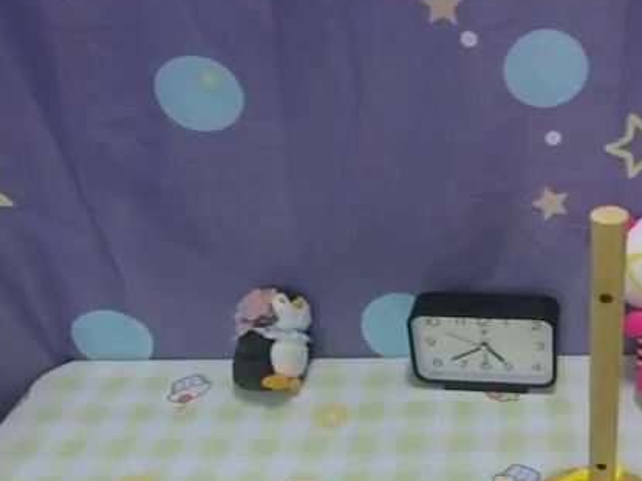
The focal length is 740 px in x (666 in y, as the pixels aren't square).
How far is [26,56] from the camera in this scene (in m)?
0.71

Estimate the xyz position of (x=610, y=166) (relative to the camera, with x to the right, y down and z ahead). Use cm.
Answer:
(26.6, -7.9, 65.6)

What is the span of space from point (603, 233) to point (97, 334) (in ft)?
2.09

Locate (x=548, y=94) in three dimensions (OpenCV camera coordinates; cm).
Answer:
(19.6, -14.3, 62.7)

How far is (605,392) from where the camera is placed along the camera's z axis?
0.43 meters

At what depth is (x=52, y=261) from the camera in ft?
2.73

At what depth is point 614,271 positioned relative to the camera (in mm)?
373

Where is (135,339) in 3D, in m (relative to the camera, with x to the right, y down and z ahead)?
(-0.192, 0.120, 0.857)

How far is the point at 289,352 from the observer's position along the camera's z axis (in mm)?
748

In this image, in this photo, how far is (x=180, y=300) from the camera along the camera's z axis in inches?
32.43

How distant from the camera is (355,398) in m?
0.74

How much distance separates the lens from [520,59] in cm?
61.7

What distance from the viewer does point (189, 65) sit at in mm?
689

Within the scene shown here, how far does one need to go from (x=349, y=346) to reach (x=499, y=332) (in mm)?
182
